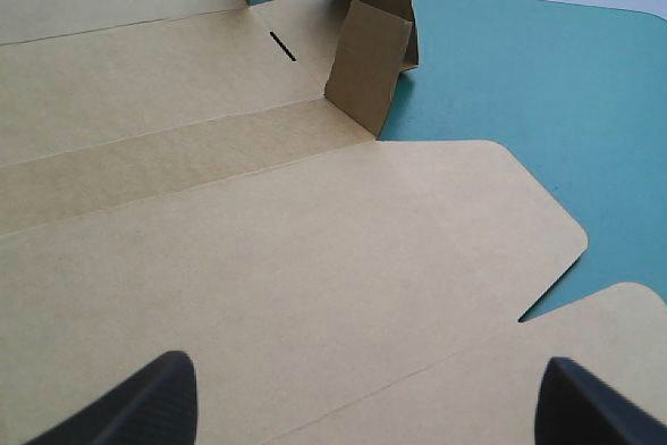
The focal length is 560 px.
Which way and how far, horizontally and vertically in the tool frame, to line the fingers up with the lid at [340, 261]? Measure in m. 0.016m left and 0.069m down
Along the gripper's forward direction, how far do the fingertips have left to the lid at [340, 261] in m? 0.244m
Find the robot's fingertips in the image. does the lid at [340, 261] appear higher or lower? higher
